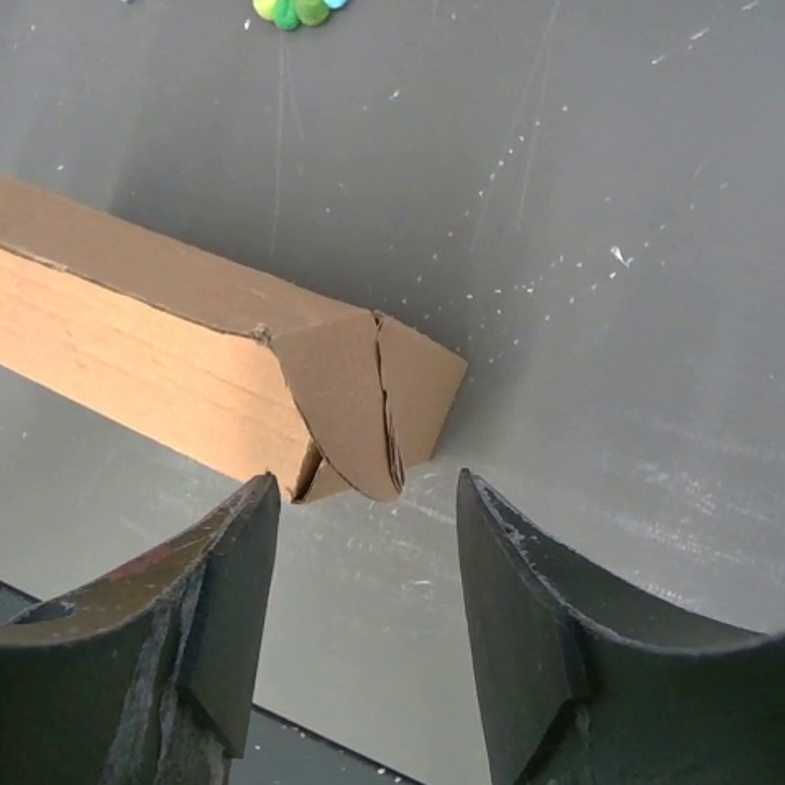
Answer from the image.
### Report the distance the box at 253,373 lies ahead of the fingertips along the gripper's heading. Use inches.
The gripper's remaining advance to be level with the box at 253,373 is 1.9 in.

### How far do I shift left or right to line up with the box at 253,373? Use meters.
The off-center distance of the box at 253,373 from the gripper centerline is 0.035 m to the left.

